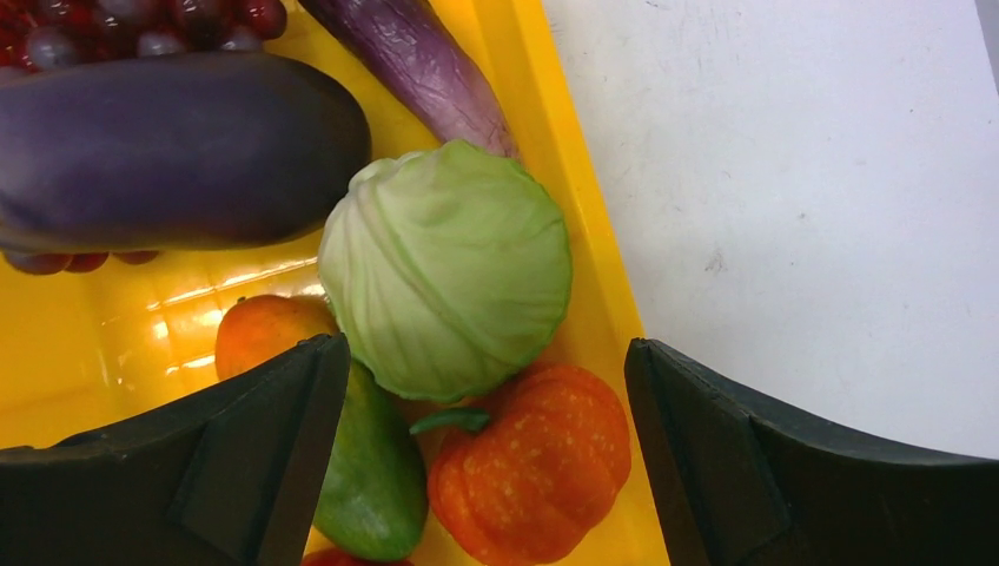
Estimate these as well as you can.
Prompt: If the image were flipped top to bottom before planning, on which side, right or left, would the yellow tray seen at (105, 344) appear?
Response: left

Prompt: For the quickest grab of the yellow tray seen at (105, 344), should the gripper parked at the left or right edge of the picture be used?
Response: left

